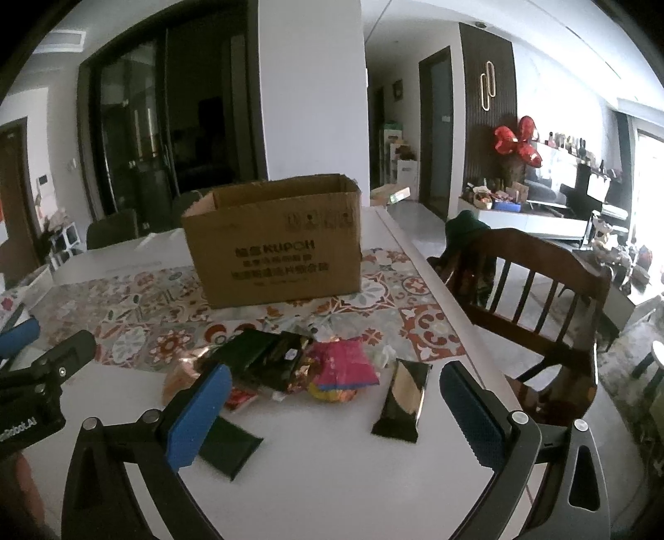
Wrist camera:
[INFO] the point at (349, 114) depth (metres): 1.21
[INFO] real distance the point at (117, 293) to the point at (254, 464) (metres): 0.51
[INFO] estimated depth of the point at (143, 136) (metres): 1.18
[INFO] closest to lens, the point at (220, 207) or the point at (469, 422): point at (469, 422)
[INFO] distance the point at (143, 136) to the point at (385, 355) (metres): 2.02
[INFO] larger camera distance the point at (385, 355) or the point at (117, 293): point at (117, 293)
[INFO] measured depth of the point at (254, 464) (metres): 0.17
